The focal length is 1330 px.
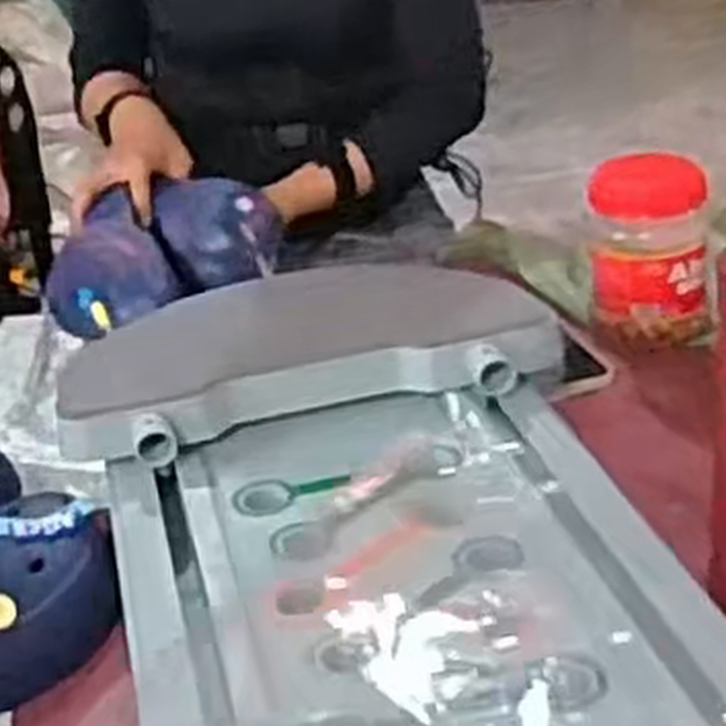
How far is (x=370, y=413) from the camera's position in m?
0.922

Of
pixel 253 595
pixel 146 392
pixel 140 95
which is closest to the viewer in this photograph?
pixel 253 595

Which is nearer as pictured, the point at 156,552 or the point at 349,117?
the point at 156,552

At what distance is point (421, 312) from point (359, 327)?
0.045 meters

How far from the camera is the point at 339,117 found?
1.486 metres

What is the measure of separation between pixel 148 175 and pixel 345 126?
29.6 centimetres

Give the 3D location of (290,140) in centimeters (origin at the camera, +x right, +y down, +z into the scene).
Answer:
(-8.2, -25.0, 148.8)

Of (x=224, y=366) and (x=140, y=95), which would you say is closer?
(x=224, y=366)

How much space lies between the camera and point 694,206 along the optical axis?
42.38 inches

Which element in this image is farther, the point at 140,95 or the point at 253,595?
the point at 140,95

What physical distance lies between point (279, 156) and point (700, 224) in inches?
22.69

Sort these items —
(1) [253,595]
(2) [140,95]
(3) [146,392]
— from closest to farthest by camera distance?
(1) [253,595] → (3) [146,392] → (2) [140,95]

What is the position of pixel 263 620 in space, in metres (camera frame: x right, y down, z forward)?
(-0.055, 0.140, 0.733)

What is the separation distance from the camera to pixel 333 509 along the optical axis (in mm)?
819

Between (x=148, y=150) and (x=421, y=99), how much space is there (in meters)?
0.347

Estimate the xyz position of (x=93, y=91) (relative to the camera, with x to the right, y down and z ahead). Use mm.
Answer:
(-309, -312, 1500)

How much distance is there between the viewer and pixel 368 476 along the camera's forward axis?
2.787 ft

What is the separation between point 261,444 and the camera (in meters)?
0.903

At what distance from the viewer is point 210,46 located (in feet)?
4.805

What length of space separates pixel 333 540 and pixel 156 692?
0.155 metres

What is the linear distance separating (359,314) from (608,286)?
26.1cm

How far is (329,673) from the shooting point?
0.688 m

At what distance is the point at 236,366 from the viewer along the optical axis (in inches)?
36.08
